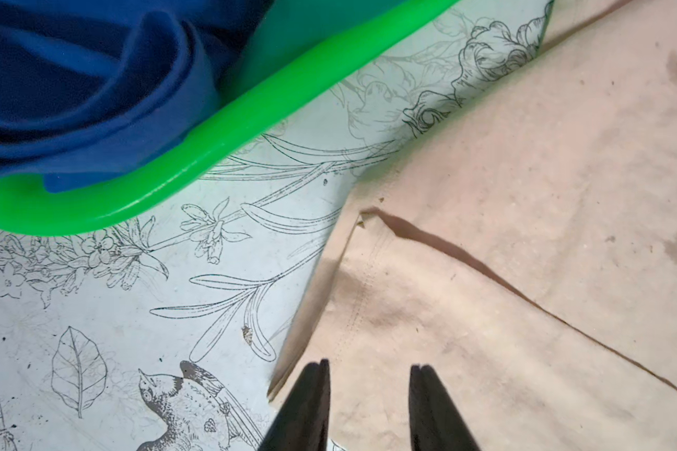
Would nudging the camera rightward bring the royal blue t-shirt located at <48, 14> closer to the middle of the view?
No
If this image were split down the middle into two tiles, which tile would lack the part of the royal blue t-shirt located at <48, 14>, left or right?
Right
